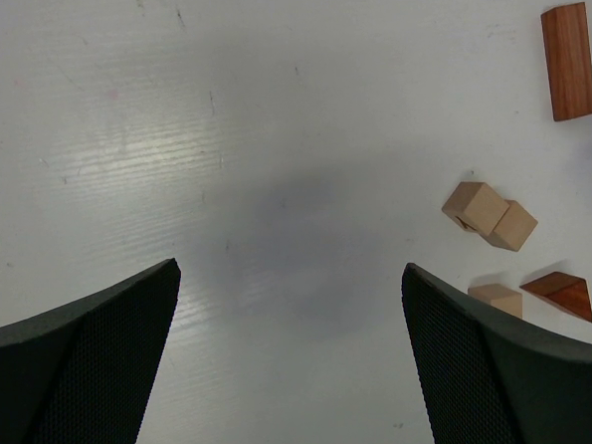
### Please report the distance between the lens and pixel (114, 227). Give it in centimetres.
about 26.7cm

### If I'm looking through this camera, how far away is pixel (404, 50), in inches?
about 11.6in

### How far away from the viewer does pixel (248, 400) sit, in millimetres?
about 300mm

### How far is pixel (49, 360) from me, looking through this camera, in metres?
about 0.075m

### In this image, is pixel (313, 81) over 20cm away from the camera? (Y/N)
Y

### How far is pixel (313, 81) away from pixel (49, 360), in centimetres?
about 25.2cm

